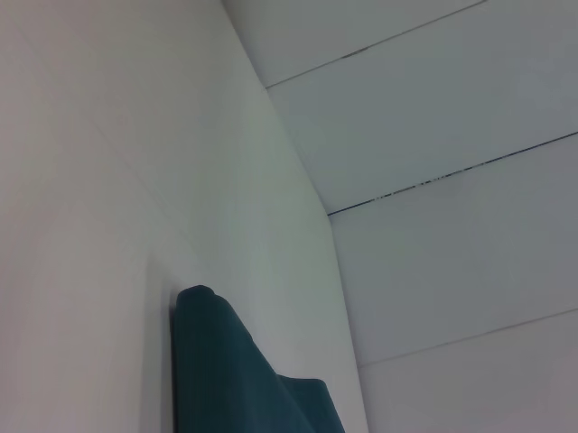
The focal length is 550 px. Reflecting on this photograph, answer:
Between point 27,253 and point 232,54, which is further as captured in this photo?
point 232,54

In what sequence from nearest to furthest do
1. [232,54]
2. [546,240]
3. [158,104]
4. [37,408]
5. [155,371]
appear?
[37,408] < [155,371] < [158,104] < [232,54] < [546,240]

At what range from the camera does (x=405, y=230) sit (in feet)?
3.710

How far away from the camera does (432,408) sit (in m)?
0.911

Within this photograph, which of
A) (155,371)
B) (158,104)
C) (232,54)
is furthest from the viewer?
(232,54)

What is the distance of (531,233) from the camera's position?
3.368ft

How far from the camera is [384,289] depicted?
1.074m

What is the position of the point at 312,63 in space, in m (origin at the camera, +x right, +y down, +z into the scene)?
(0.050, -0.267, 0.942)

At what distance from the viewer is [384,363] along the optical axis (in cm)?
98.8

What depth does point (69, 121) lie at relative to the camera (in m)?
0.331

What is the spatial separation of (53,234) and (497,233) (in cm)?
93.0

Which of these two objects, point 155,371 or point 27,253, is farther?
point 155,371

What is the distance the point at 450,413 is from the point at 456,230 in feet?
1.170

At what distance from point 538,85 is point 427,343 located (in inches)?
20.09

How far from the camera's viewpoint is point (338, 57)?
0.938 meters

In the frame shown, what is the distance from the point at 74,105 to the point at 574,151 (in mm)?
1022

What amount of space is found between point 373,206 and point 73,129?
36.33 inches

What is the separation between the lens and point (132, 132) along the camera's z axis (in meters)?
0.407

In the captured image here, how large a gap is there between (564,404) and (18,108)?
2.833ft

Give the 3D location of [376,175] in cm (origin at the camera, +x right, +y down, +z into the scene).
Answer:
(19.3, -9.2, 114.0)

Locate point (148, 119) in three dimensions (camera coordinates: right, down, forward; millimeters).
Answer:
(-108, -80, 443)

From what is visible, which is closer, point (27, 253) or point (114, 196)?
point (27, 253)

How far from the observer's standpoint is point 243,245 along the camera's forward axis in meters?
0.573
